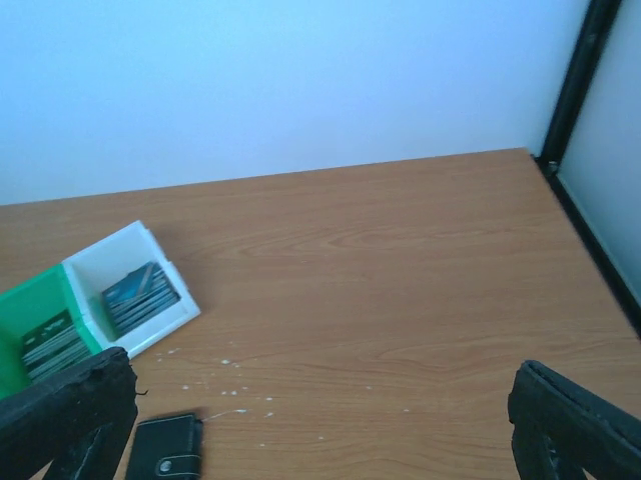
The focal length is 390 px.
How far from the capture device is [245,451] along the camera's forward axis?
1.368ft

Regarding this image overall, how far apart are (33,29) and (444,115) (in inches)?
25.69

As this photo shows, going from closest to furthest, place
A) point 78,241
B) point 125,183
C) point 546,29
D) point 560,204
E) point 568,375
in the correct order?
point 568,375
point 546,29
point 560,204
point 78,241
point 125,183

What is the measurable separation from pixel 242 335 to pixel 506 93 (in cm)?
56.1

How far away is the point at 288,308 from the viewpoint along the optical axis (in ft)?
1.762

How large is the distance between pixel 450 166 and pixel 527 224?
0.586 feet

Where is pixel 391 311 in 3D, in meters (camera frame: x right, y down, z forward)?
(0.092, 0.096, 0.511)

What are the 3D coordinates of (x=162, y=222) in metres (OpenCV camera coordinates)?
(-0.283, -0.028, 0.703)

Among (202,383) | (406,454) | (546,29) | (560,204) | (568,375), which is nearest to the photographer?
(406,454)

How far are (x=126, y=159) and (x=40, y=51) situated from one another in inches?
8.27

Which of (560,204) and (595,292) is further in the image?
(560,204)

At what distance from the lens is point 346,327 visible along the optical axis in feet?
1.653

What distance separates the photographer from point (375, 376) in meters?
0.455

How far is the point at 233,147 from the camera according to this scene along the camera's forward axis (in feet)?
2.368

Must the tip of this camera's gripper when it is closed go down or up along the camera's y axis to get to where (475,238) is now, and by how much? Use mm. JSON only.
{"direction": "up", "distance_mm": 32}

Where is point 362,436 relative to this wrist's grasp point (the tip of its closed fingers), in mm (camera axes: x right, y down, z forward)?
(43, 177, 316)

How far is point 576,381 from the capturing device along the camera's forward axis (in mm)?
419

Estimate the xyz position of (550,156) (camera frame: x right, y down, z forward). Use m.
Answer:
(0.408, -0.145, 0.688)

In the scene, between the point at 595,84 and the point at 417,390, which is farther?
the point at 595,84

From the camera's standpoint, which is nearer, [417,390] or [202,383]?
[417,390]

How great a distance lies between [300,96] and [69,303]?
0.456 meters

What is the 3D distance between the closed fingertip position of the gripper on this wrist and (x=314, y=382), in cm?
38.9

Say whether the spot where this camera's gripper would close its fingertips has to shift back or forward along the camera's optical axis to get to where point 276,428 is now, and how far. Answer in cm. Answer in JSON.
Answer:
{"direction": "forward", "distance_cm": 33.4}

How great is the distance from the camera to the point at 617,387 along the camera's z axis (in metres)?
0.409

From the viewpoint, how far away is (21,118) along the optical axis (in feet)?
2.245

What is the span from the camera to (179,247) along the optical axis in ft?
2.134

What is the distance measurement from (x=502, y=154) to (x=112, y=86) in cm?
68.0
